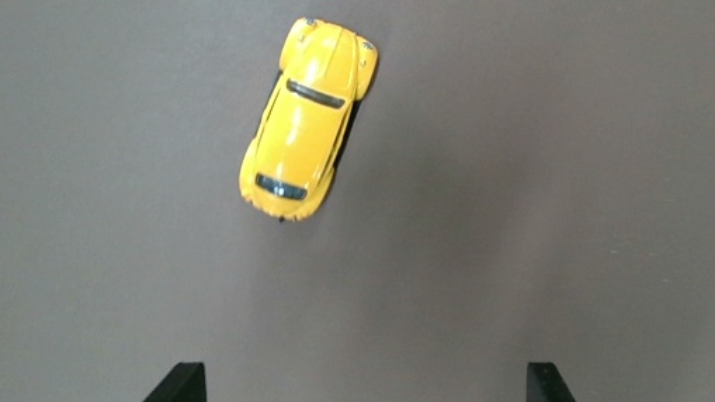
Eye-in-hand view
Figure out the distance from the fingertips to the beetle car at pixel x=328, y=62.
Options: 16 centimetres | 31 centimetres
16 centimetres
